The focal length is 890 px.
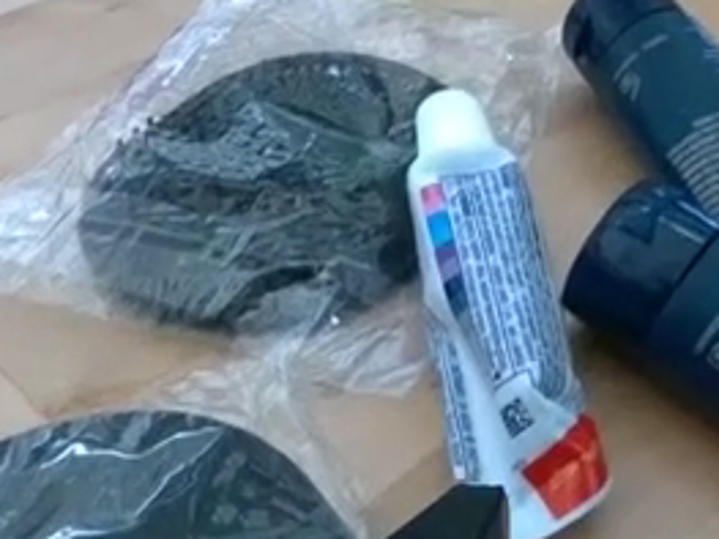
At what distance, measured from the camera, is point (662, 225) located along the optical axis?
0.456 ft

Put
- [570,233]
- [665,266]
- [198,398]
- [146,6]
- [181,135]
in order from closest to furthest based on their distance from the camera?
[665,266]
[198,398]
[570,233]
[181,135]
[146,6]

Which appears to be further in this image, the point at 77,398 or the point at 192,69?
the point at 192,69

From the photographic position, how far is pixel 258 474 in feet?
0.45

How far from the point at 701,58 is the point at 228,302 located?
4.38 inches

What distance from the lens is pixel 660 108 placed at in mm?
183

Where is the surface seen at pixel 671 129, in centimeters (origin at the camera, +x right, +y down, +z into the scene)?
(6.5, -3.0, 18.0)

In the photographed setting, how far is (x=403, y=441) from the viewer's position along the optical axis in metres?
0.15

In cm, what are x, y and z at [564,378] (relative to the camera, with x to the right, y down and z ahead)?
(3.2, 1.7, 13.4)

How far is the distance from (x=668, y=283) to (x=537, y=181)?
6.6 centimetres

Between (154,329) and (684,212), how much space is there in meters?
0.10

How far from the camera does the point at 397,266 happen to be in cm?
17.7

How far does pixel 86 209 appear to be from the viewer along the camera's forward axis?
196mm

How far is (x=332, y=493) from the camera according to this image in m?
0.14

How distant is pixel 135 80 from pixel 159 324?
0.286 feet

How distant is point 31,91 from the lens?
23.8cm

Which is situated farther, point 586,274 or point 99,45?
point 99,45

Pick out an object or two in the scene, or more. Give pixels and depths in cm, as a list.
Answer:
- small white toothpaste tube [496, 321]: 13.9 cm
